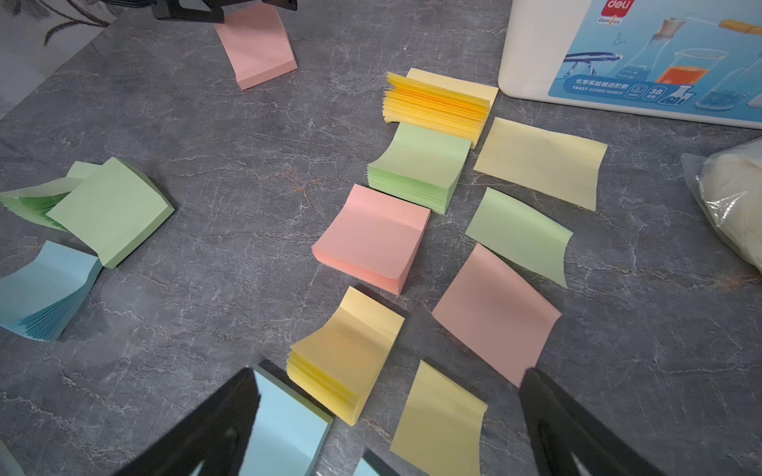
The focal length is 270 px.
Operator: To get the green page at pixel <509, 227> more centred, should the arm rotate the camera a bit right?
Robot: yes
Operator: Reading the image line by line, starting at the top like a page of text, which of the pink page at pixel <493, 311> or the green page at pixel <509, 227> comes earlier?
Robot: the green page
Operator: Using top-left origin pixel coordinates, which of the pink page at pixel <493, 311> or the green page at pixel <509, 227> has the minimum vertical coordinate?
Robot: the green page
